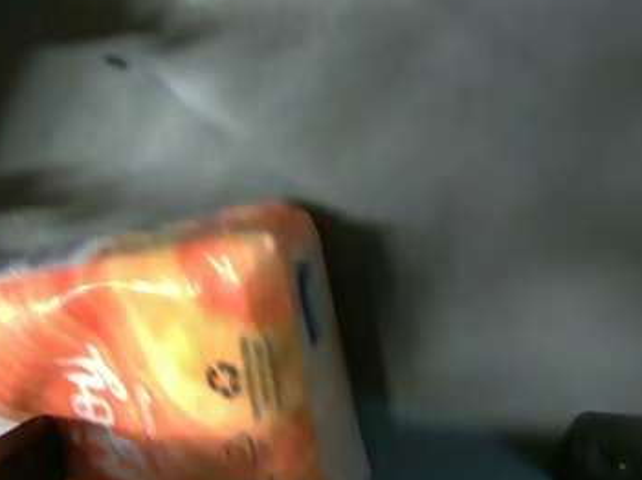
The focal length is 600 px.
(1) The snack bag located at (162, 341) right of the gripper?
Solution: No
